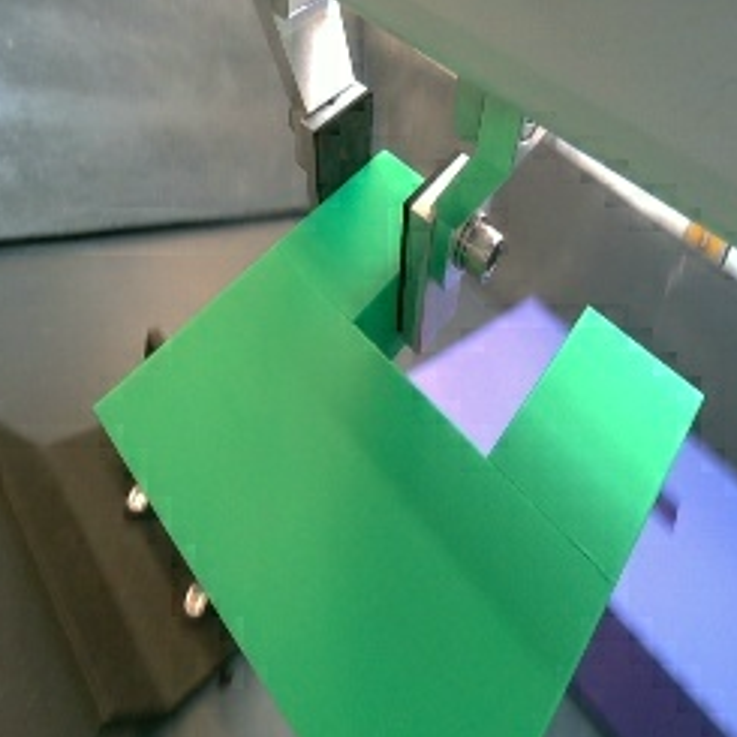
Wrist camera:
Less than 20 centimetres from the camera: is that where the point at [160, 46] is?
nope
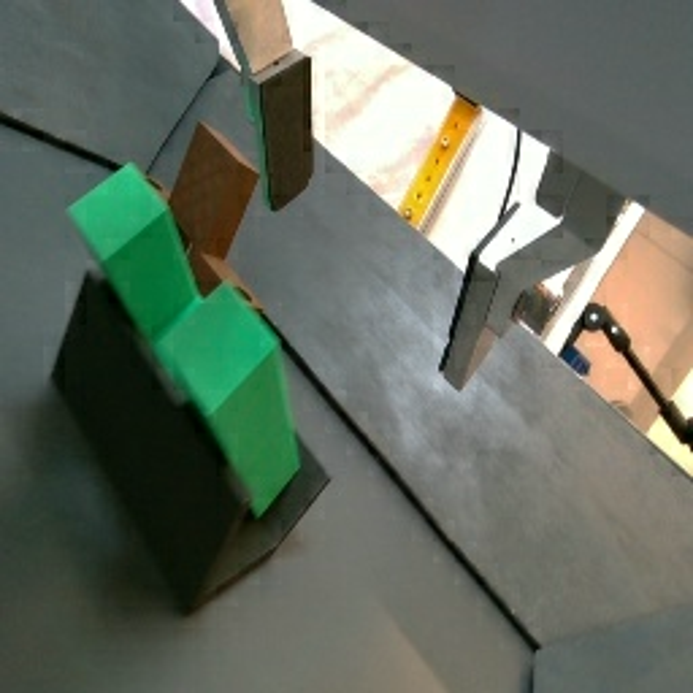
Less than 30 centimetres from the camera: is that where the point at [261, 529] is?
yep
